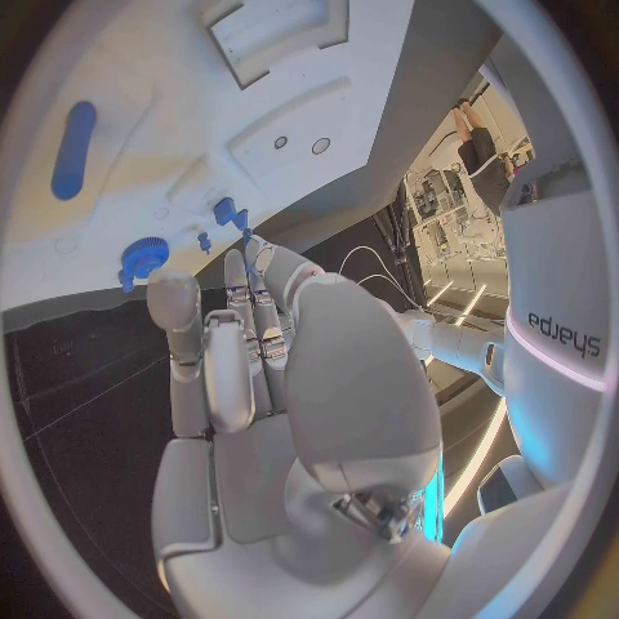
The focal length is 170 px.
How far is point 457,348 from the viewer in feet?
1.124

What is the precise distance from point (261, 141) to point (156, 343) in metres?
0.817

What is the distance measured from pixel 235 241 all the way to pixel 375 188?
0.324 meters

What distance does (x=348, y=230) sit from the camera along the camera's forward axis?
24.44 inches

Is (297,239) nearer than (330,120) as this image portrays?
No

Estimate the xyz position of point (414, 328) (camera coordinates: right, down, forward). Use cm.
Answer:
(33.4, 4.5, 45.8)

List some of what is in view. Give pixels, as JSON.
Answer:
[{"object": "blue gear", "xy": [143, 257]}, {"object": "cylinder", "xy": [72, 148]}]

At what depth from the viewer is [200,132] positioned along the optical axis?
0.083 meters

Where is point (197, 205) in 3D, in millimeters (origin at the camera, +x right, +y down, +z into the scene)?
(-108, -86, 147)

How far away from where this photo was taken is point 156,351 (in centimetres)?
59.5

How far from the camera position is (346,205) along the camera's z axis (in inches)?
14.97

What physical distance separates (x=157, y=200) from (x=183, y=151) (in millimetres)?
49

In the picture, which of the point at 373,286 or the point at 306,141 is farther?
the point at 373,286

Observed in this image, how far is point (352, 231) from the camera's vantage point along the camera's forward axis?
0.622 metres

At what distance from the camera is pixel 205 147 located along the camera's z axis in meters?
0.097

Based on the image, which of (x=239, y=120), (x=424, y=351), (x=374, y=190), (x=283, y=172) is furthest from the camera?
(x=424, y=351)

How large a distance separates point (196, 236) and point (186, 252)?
0.036 m

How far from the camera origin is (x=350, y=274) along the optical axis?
639 mm
